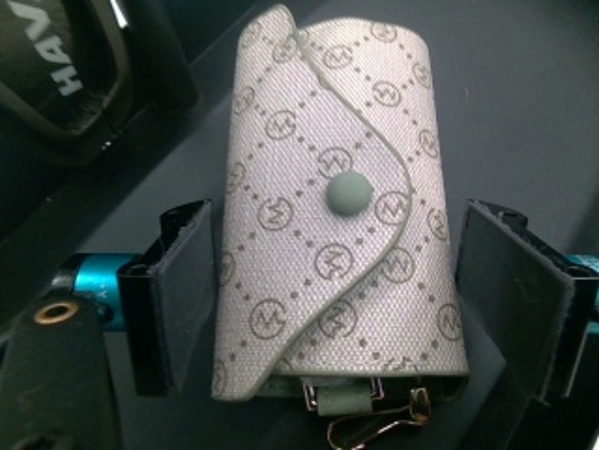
- Depth-wise, which is further back, the grey monogram key pouch seen at (336, 216) or the black oval tray seen at (560, 113)?
- Given the grey monogram key pouch seen at (336, 216) and the black oval tray seen at (560, 113), the farther one from the lens is the black oval tray.
- Find how much deeper the spot at (480, 96) is than the spot at (268, 184) in this image. Answer in mm. A rough figure will do.
- Behind the spot at (268, 184), at a greater camera distance, sits the spot at (480, 96), by 44 millimetres.
- From where this photo was taken, how far away is the spot at (285, 415) in mm? A rough figure will do.
- The spot at (285, 415) sits 107 millimetres from the camera.
- Find the depth of the spot at (79, 186). Answer in mm. A rough figure will do.
- The spot at (79, 186) has a depth from the camera of 130 millimetres.
- Checking: how far is the spot at (268, 184) from the black oval tray seen at (560, 113) in mm? A rough figure will do.
- Straight-line distance, the spot at (268, 184) to the black oval tray seen at (560, 113): 108 millimetres.
- Which is closer to the camera if you compare the spot at (532, 199) and the spot at (508, 17)?
- Between the spot at (508, 17) and the spot at (532, 199), the nearer to the camera turns out to be the spot at (532, 199).
- Checking: how far is the spot at (452, 42) from my camera right now in mm? A rough figure will do.
- By my estimate, the spot at (452, 42) is 151 millimetres from the camera.
